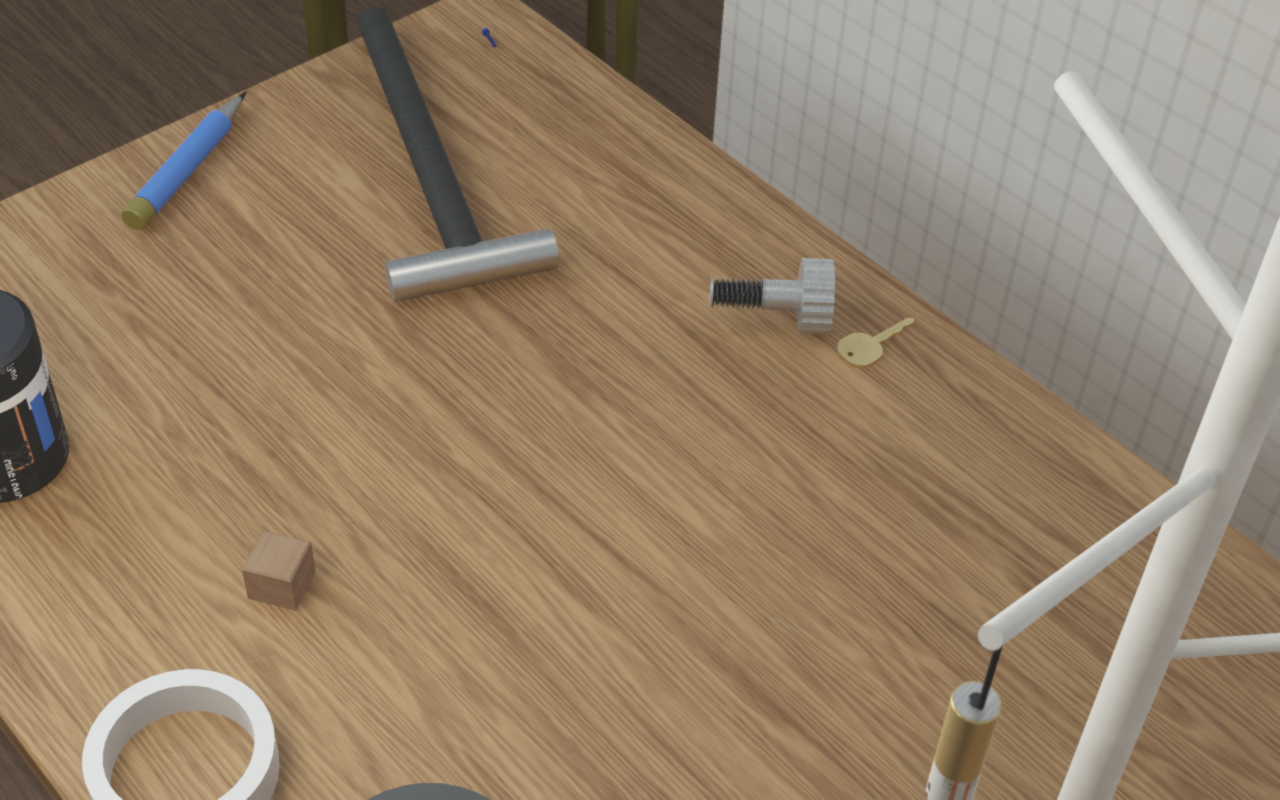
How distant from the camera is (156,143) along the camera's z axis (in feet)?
4.26

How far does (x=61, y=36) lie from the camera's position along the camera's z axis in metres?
2.83

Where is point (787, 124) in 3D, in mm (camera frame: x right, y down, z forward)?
(136, -253, 1705)

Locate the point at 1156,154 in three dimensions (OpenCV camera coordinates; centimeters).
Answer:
(38.3, -18.2, 137.6)

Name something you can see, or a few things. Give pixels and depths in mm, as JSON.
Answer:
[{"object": "marker", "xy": [180, 165], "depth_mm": 1259}, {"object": "bolt", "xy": [787, 295], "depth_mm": 1172}]

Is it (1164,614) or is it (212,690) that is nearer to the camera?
(1164,614)

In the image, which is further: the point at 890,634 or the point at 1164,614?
the point at 890,634

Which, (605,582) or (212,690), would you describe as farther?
(605,582)

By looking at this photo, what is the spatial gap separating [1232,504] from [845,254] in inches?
24.85

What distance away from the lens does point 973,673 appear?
3.340 feet

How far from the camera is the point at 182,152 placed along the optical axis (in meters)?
1.27

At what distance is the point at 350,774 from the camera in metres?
0.96

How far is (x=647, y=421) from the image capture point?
3.728 ft

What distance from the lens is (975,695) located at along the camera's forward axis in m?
0.52

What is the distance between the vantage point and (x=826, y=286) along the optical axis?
3.801 feet

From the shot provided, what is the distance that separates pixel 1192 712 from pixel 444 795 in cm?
40.9

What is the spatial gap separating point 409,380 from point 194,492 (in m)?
0.15

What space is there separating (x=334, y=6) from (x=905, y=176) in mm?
1308
